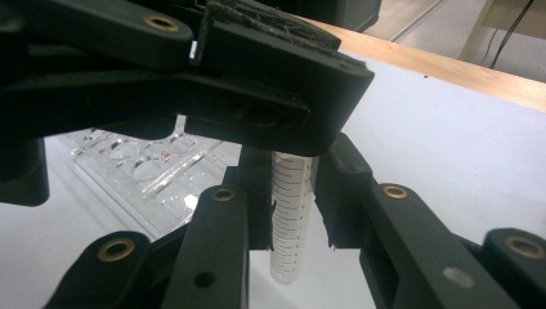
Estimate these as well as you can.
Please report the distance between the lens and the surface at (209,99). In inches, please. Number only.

1.9

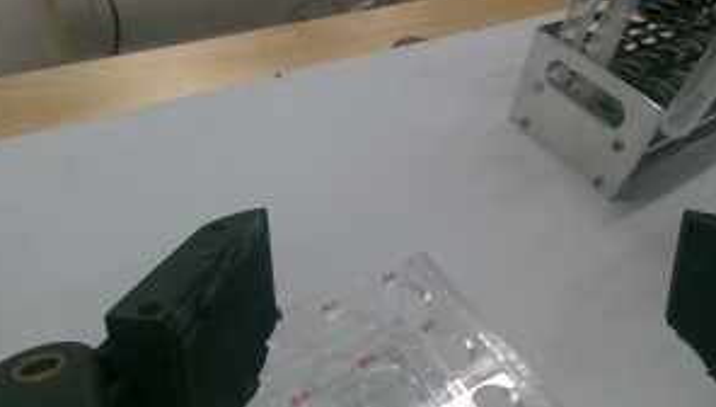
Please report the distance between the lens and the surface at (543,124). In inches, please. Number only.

14.1

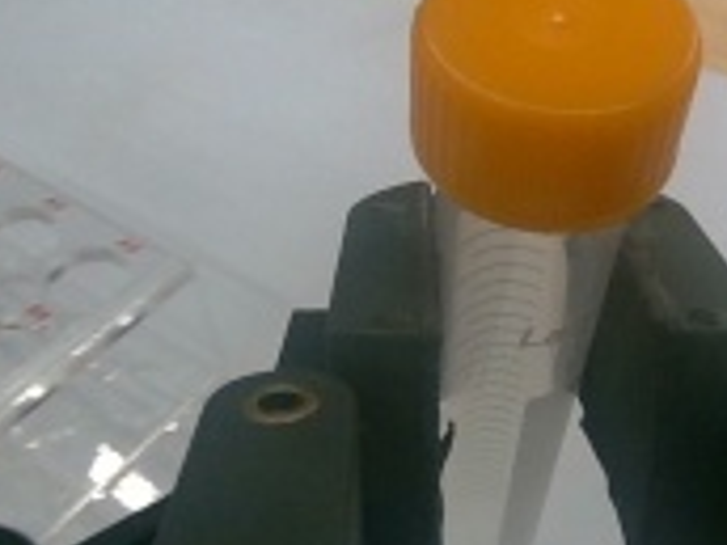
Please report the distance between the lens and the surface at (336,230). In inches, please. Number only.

12.0

